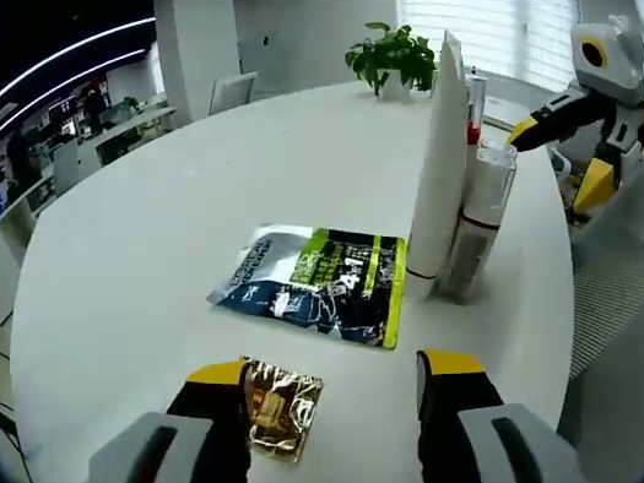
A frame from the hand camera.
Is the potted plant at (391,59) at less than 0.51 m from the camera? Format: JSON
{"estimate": false}
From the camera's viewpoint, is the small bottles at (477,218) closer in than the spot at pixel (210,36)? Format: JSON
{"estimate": true}
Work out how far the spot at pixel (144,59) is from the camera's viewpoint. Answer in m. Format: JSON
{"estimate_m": 3.636}
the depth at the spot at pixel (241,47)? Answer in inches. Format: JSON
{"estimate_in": 109.8}
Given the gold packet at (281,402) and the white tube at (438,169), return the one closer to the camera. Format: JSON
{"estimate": "white tube"}
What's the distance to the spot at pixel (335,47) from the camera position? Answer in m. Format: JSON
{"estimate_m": 2.215}
